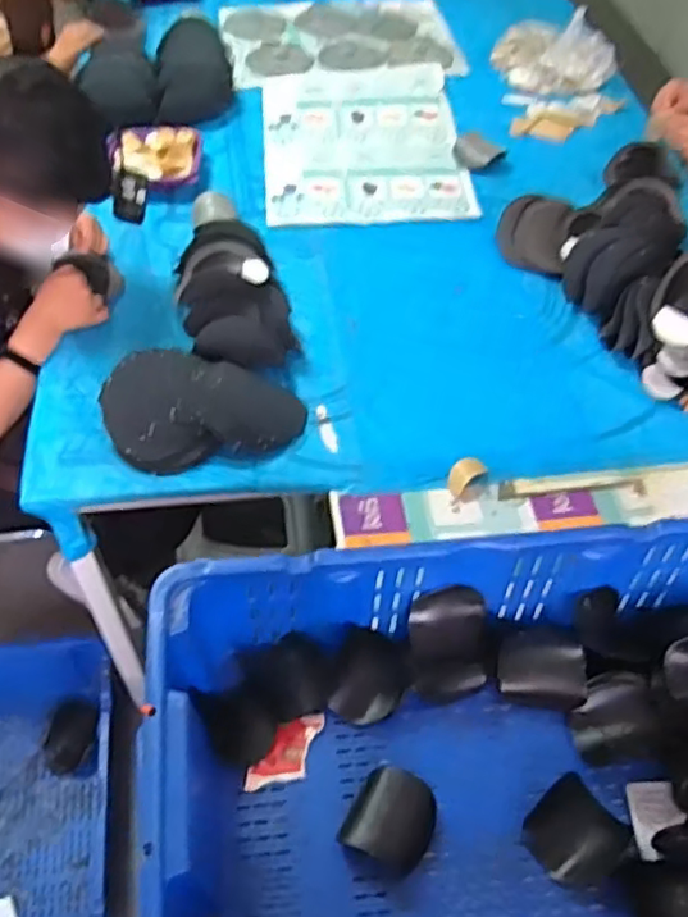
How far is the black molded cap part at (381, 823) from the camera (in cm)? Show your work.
Edge pixels: (416, 775), (367, 872)
Real span ≈ 11.0 cm
Span in the image = √((416 - 367)² + (872 - 775)²) = 109 px
Focal length ≈ 780 px
Depth = focal length · real span / span in the image = 780 · 11.0 / 109 = 78.7 cm
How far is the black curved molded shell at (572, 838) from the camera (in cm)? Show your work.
Edge pixels: (538, 800), (613, 877)
Real span ≈ 10.6 cm
Span in the image = √((613 - 538)² + (877 - 800)²) = 107 px
Depth = focal length · real span / span in the image = 780 · 10.6 / 107 = 77.3 cm
